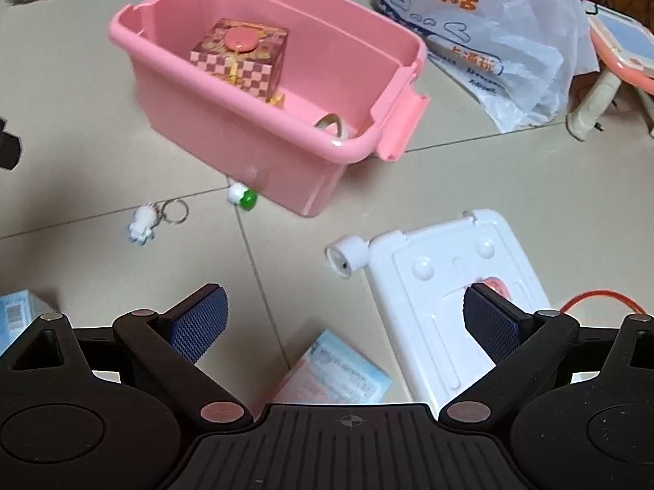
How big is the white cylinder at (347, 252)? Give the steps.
True size ~ 3.4 cm
Endpoints: (340, 240), (358, 270)
Size in the image = sqrt((358 - 340)**2 + (270 - 240)**2) = 35 px
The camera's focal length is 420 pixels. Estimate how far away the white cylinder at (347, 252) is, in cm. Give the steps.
Distance = focal length * true size / size in the image = 420 * 3.4 / 35 = 40.8 cm
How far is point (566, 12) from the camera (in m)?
0.506
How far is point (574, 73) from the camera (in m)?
0.572
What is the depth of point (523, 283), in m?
0.445
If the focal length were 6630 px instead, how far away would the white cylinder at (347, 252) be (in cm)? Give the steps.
Distance = focal length * true size / size in the image = 6630 * 3.4 / 35 = 644.1 cm
